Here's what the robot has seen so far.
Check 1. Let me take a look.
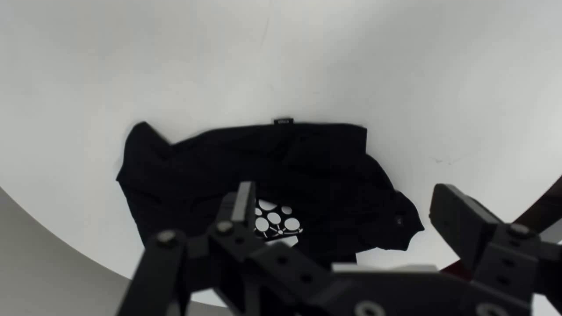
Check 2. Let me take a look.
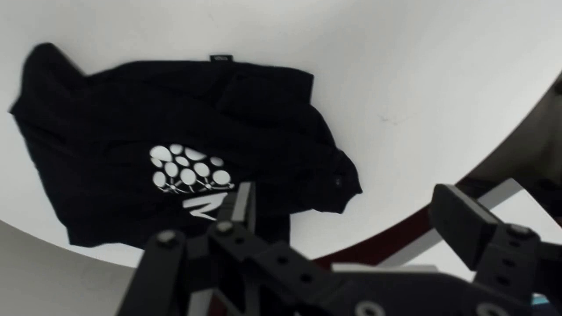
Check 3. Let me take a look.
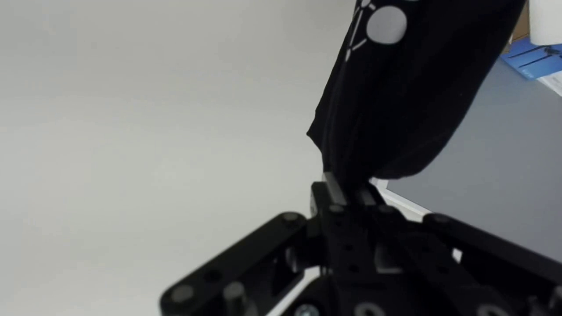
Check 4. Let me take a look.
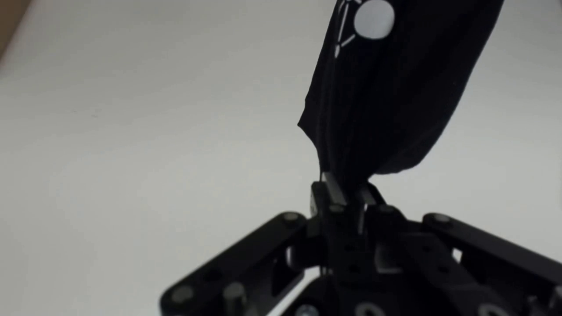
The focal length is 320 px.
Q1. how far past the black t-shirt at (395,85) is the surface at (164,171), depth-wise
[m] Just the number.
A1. 0.648

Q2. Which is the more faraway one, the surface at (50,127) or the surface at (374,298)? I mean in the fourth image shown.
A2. surface at (50,127)

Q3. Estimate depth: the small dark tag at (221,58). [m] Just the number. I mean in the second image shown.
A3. 0.365

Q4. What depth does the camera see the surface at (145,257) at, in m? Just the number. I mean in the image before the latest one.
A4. 0.592

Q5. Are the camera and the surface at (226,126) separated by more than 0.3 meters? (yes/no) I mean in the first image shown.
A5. Yes.

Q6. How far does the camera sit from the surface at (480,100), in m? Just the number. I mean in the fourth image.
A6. 0.808

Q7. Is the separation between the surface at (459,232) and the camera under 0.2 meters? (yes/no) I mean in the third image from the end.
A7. Yes.

